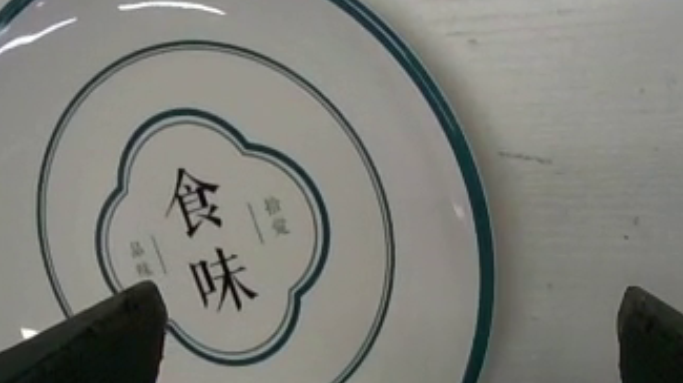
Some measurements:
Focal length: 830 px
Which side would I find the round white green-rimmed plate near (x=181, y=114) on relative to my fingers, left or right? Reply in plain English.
Left.
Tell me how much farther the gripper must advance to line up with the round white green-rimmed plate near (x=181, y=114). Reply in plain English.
It's 11.8 centimeters.
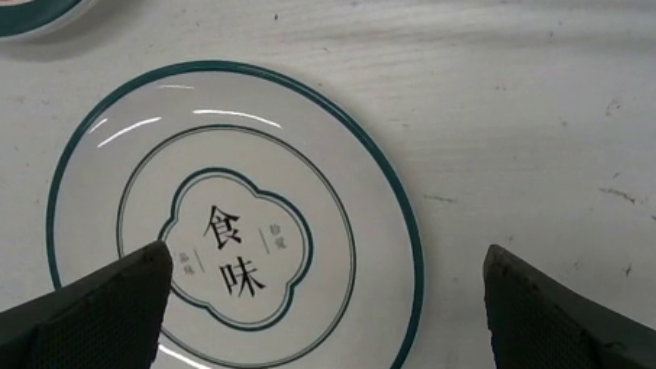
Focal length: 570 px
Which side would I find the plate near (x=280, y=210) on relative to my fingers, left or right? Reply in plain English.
Left.
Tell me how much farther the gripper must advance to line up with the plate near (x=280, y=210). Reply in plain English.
It's 9.4 centimeters.
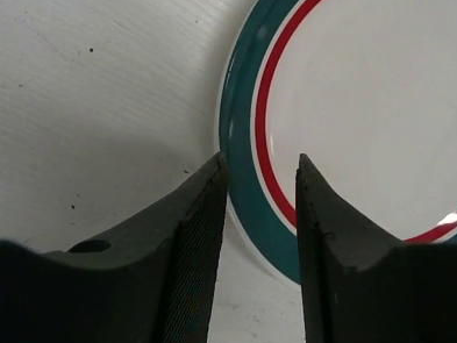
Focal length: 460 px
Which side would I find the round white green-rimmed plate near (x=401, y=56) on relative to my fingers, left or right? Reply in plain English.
Right.
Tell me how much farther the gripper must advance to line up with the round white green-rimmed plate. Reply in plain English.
It's 8.7 centimeters.
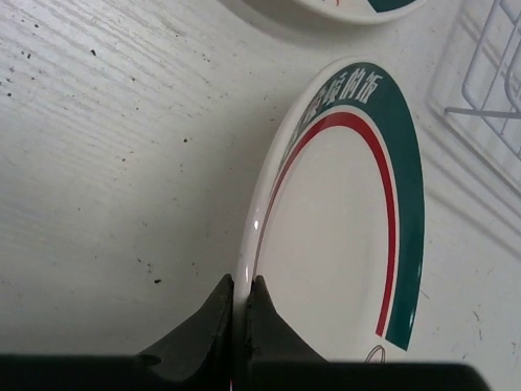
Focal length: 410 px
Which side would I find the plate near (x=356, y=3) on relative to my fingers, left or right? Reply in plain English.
Right.
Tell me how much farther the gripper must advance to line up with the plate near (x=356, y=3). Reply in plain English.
It's 13.0 centimeters.
